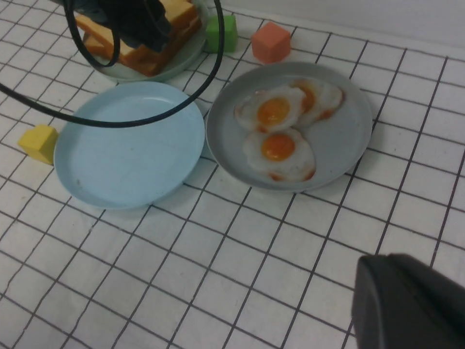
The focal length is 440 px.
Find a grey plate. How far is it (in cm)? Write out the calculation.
Location: (336, 136)
Opposite edges: (206, 126), (371, 126)
Span in the image = 371 − 206 = 165 px
Actual span ≈ 18.6 cm
Distance = focal length × actual span / span in the image = 440 × 18.6 / 165 = 49.6 cm
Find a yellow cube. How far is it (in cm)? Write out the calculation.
Location: (37, 142)
Opposite edges: (33, 158), (45, 125)
Span in the image = √((45 − 33)² + (158 − 125)²) = 35 px
Actual span ≈ 4.4 cm
Distance = focal length × actual span / span in the image = 440 × 4.4 / 35 = 55.3 cm
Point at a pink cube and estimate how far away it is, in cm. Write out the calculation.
Location: (271, 38)
Opposite edges: (257, 58), (285, 30)
Span in the image = √((285 − 257)² + (58 − 30)²) = 40 px
Actual span ≈ 4.9 cm
Distance = focal length × actual span / span in the image = 440 × 4.9 / 40 = 53.9 cm
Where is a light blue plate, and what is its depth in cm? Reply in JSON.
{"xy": [123, 166], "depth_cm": 53.6}
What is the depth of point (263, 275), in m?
0.438
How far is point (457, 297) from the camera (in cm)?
8.9
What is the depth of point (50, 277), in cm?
47.9
